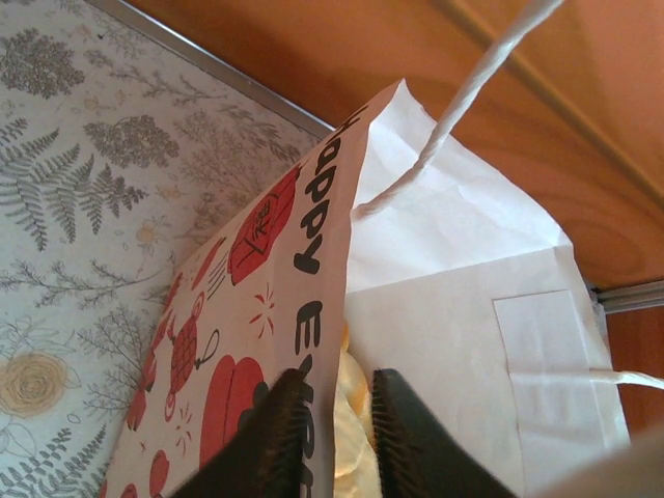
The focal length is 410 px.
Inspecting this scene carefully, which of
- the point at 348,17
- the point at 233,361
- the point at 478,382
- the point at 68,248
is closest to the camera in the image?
the point at 233,361

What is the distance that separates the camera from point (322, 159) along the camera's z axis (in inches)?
6.27

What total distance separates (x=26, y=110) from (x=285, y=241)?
11.23 inches

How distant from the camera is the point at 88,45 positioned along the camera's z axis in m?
0.352

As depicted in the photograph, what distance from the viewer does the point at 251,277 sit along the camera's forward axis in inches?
6.96

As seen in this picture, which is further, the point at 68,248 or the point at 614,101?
the point at 614,101

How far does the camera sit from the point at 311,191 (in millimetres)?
154

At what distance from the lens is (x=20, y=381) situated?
26.2 centimetres

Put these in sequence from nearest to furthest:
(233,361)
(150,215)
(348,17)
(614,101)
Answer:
1. (233,361)
2. (150,215)
3. (348,17)
4. (614,101)

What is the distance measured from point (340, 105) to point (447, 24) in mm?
151

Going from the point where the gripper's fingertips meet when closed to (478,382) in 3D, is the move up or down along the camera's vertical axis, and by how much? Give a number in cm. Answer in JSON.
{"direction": "down", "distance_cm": 4.7}

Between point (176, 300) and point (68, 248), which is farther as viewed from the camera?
point (68, 248)

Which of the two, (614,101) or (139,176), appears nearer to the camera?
(139,176)

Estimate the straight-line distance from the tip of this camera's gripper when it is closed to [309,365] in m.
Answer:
0.019

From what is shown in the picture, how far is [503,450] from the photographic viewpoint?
227 millimetres

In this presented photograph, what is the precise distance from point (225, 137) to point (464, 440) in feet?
1.097

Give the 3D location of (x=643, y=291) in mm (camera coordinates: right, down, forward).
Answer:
(585, 81, 752)

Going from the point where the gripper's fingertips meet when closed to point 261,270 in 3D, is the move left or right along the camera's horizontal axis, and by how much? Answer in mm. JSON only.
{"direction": "left", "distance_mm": 31}

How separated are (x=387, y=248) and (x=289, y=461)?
0.191 metres

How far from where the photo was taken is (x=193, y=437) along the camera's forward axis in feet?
0.569

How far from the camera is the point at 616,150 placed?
1.612 feet

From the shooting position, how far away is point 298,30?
16.21 inches

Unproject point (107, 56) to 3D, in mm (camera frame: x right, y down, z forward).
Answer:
(-202, -171, 358)

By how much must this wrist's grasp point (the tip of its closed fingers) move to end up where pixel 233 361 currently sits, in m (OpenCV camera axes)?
(-0.041, 0.013, 0.068)

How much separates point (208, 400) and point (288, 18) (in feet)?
1.227

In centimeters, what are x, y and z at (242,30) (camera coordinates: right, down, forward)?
(-9.4, -22.6, 41.9)

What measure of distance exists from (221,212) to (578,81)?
38.8 cm
